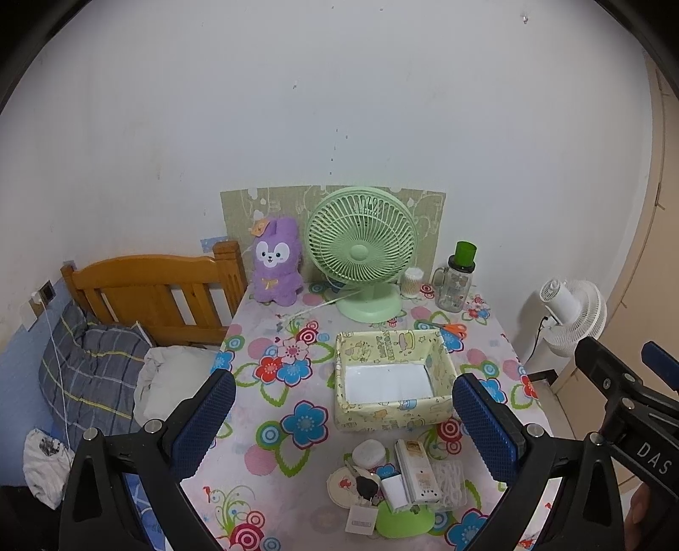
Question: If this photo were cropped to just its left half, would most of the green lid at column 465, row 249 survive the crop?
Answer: no

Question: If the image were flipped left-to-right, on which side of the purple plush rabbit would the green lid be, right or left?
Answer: left

